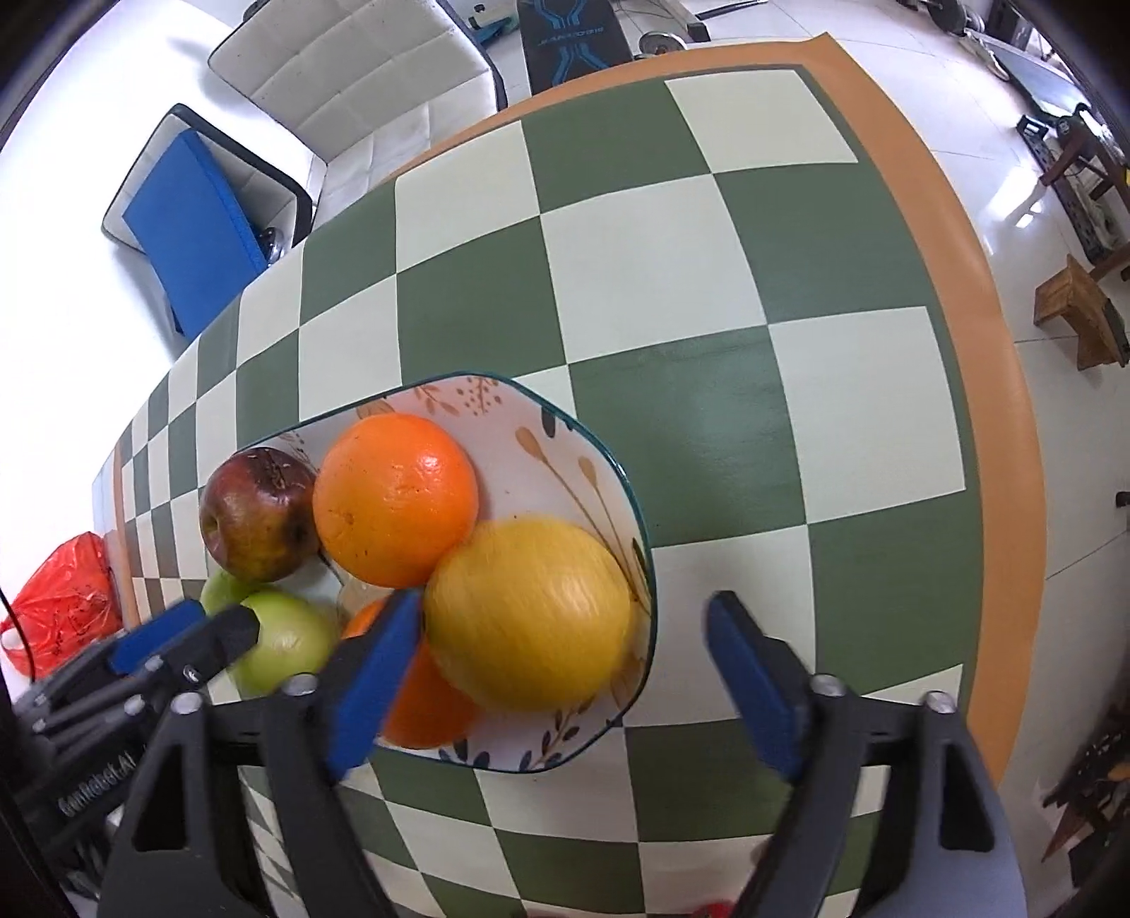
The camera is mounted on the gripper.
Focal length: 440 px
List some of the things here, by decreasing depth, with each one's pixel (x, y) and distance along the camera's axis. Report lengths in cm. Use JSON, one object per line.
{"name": "white cushioned chair", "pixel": [268, 197], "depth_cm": 63.1}
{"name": "green apple", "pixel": [295, 638], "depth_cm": 16.4}
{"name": "white floral bowl", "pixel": [527, 455], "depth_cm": 15.5}
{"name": "dark red apple", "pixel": [256, 521], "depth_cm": 15.3}
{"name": "orange fruit", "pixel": [426, 712], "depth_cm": 12.9}
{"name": "orange fruit", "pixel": [395, 493], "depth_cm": 12.8}
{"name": "yellow round fruit", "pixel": [529, 613], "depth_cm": 10.8}

